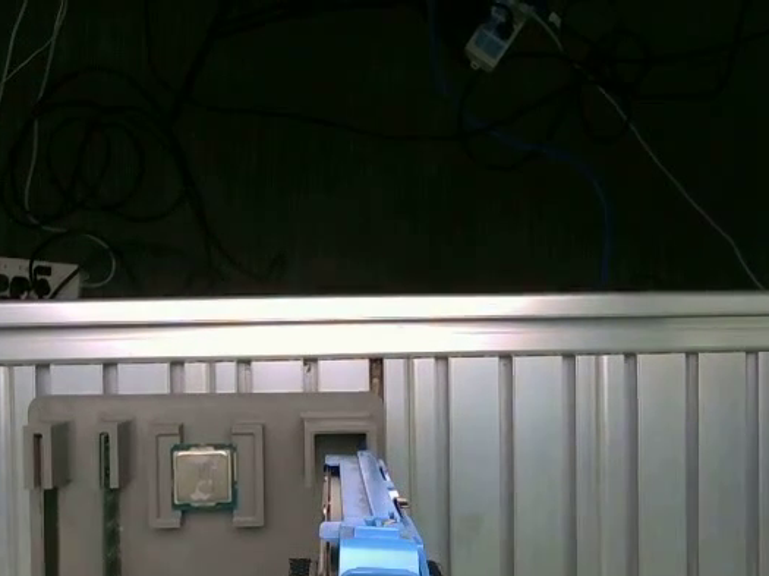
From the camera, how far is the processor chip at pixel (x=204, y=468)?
It's about 32.7 centimeters away.
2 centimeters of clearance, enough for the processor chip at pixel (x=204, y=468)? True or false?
False
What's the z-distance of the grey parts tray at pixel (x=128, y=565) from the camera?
33.8 centimeters, roughly.
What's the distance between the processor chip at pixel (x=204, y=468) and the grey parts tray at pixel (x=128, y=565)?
About 7.7 centimeters.
